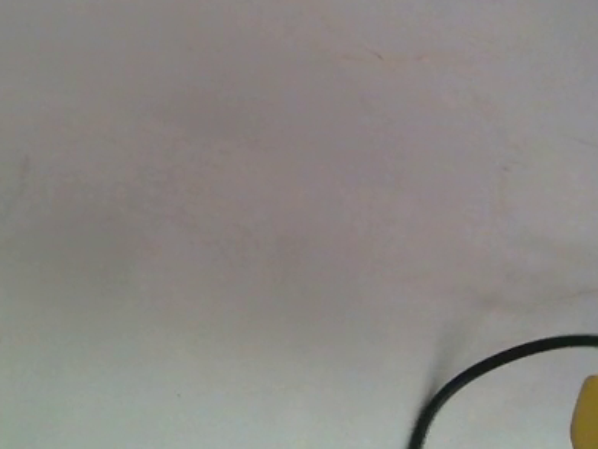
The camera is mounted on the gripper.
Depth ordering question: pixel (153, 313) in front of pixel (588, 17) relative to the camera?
Yes
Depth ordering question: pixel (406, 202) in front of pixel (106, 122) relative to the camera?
No
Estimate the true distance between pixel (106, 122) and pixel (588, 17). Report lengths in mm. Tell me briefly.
Looks like 160 mm.
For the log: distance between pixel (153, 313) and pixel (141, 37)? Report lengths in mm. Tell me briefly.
~69 mm
